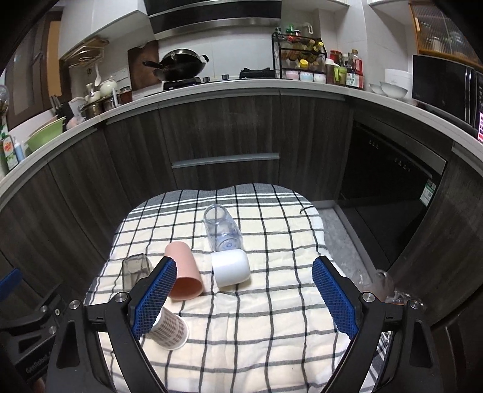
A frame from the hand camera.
Suppose a sound pulse were emitted from the camera. Which would it hit sooner, the dark appliance door at (389, 181) or the patterned paper cup at (169, 329)?

the patterned paper cup

Which side edge of the image, left or right, would the dark appliance door at (389, 181) reach first if pushed sideways along the shortest route out?

right

If the patterned paper cup at (169, 329) is struck on the side facing toward the dark appliance door at (389, 181), which way does it get knocked from the camera's view, right or left?

left

To crop the dark appliance door at (389, 181) out of the photo while keeping the white cup at (230, 269), which edge should you trim from: bottom or top?

top

Seen through the front of a slide of this image, which side holds the patterned paper cup at (169, 329), left or right?

left

